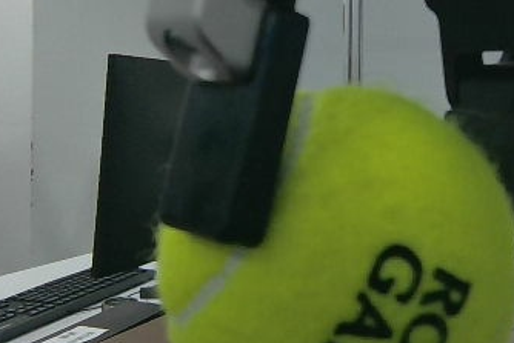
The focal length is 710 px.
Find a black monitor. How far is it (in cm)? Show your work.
Pixel: (143, 88)
Endpoints: (131, 268), (148, 59)
Size in pixels = √((148 − 131)² + (268 − 59)²) = 210 px
Physical size ≈ 31.2 cm
Depth = focal length × physical size ÷ size in pixels = 710 × 31.2 ÷ 210 = 105.5 cm
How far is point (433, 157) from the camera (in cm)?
11.8
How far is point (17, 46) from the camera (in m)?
2.238
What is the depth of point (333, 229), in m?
0.109
